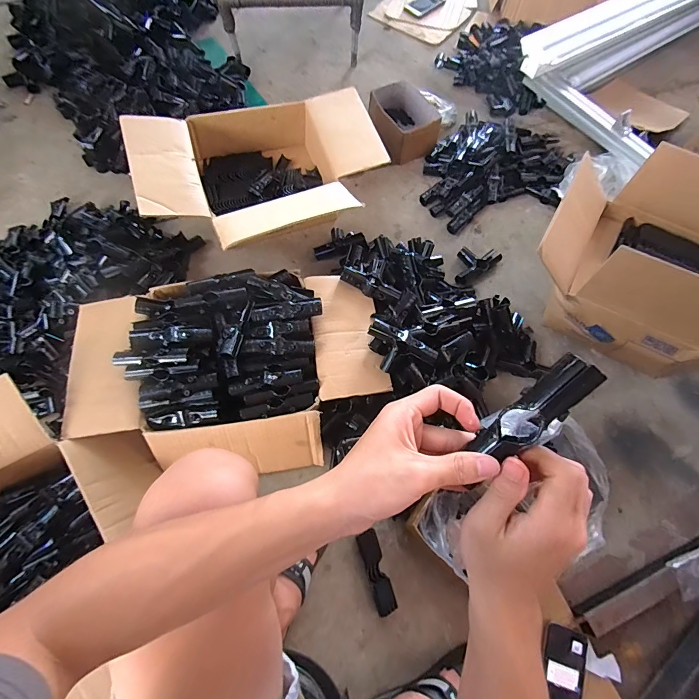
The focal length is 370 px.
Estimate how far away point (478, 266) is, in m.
0.914
